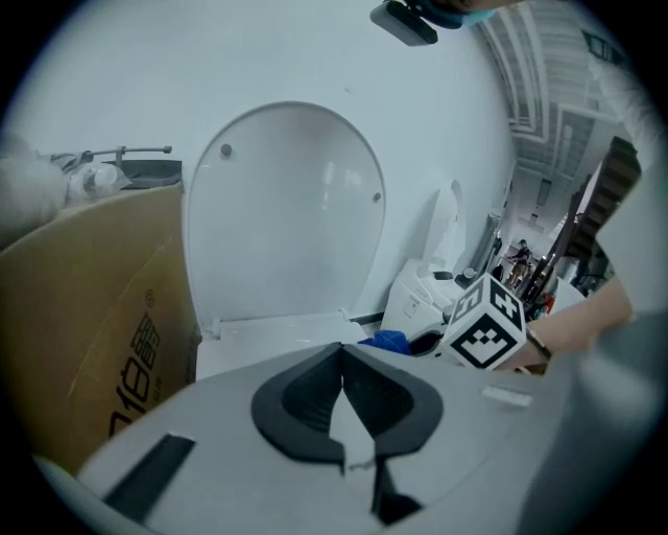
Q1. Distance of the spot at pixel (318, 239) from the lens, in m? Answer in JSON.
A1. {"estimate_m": 0.293}

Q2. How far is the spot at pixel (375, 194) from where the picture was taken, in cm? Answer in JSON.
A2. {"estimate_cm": 30.8}

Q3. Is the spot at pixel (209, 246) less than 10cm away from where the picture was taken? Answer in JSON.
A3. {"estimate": false}

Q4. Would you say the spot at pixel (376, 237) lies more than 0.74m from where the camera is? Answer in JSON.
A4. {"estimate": false}

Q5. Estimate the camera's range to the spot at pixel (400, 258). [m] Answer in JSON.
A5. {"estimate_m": 0.874}

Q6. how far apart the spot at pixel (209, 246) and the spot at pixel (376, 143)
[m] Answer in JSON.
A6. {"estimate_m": 0.622}

